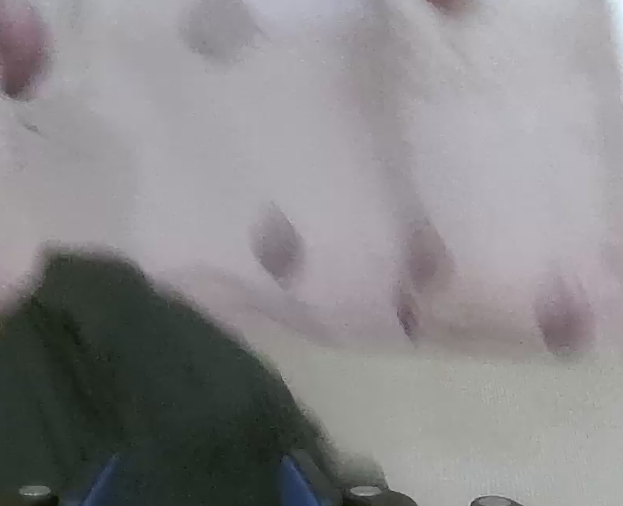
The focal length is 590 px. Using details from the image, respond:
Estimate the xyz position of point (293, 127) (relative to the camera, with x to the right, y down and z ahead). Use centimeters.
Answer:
(-1.5, -12.3, 57.0)

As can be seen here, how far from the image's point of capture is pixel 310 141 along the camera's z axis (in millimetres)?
571

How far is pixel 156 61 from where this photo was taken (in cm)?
56.6

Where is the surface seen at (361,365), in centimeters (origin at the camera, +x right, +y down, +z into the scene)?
(5.1, 11.0, 57.5)

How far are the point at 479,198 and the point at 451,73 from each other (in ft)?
0.380

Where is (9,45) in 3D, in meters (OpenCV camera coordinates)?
(-0.304, -0.229, 0.534)

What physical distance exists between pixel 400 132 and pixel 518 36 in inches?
5.68

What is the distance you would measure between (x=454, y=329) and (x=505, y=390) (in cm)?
8.9

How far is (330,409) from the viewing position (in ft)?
1.641

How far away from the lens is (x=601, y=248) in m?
0.528

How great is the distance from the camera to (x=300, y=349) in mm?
616

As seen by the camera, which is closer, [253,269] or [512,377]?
[512,377]

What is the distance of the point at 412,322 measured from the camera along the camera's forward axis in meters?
0.600

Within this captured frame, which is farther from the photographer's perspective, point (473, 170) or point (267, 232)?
point (267, 232)

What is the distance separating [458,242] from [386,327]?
12.8 centimetres

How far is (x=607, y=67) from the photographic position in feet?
1.534

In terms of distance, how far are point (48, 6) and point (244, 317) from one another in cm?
40.1

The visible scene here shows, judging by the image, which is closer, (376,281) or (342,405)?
(342,405)

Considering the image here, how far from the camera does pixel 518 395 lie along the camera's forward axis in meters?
0.505

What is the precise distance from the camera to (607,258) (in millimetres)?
531

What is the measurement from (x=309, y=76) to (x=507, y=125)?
0.189 metres
